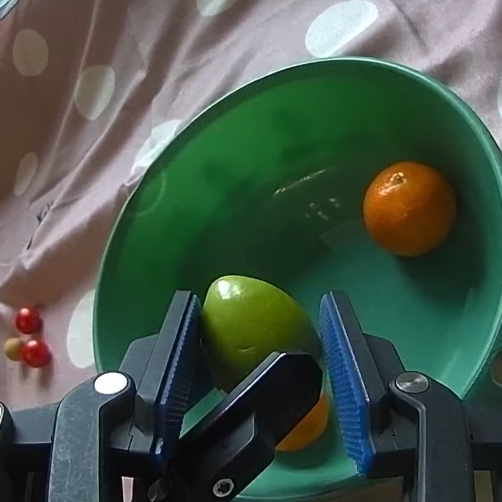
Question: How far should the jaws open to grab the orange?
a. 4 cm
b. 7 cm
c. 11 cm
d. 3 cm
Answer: a

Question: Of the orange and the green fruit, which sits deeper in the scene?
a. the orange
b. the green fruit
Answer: a

